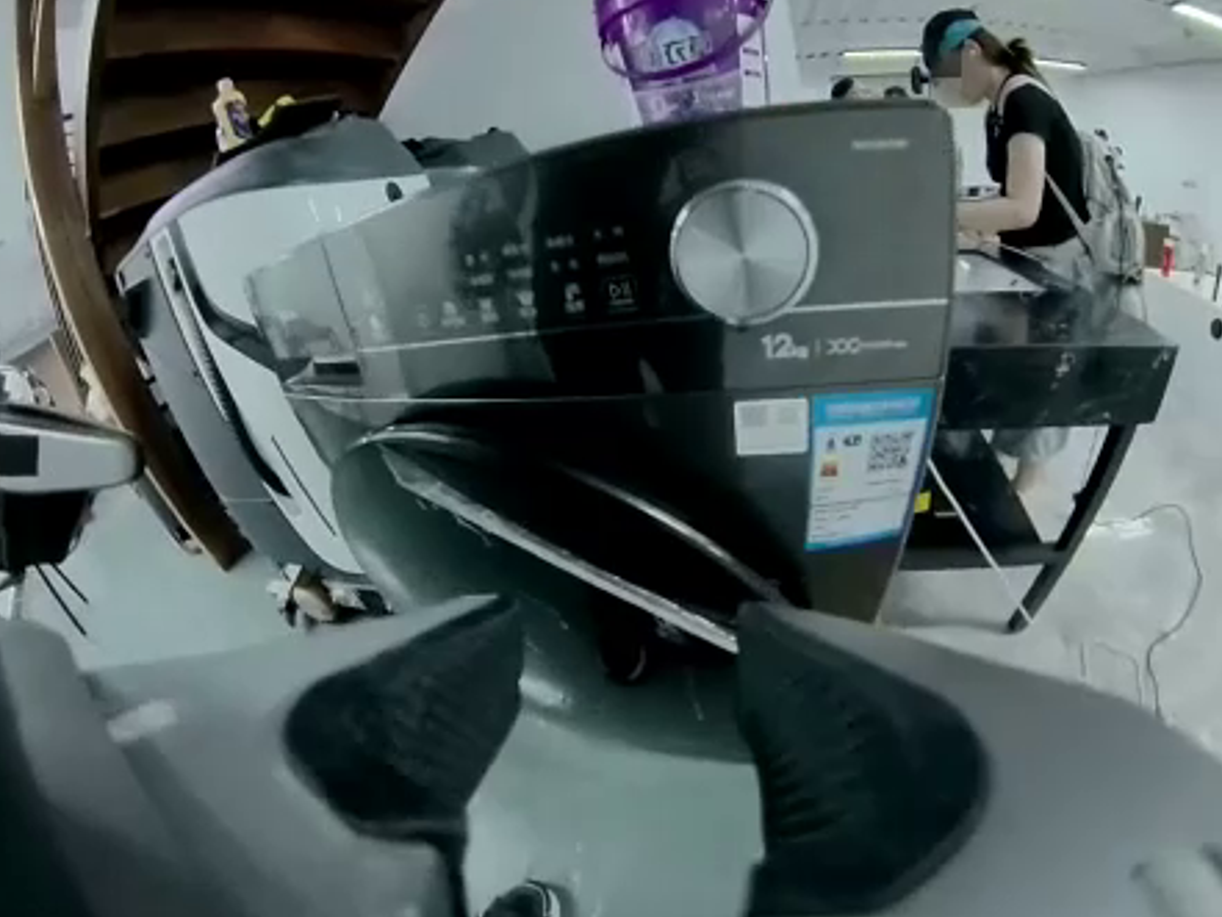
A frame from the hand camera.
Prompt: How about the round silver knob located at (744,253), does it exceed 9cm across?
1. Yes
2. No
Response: 2.

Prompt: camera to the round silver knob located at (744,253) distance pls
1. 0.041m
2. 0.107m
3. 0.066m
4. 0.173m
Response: 4.

